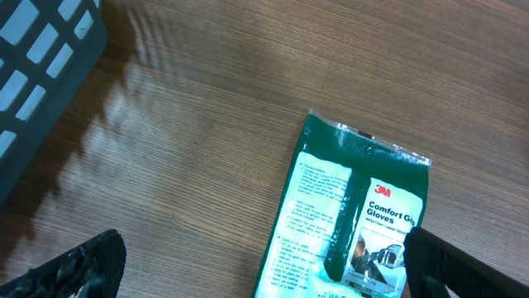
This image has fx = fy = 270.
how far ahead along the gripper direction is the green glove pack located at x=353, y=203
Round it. It's 5 in.
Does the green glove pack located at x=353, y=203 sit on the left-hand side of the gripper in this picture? No
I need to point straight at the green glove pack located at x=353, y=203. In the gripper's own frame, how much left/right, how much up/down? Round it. You'd move 3 in right and 3 in down.
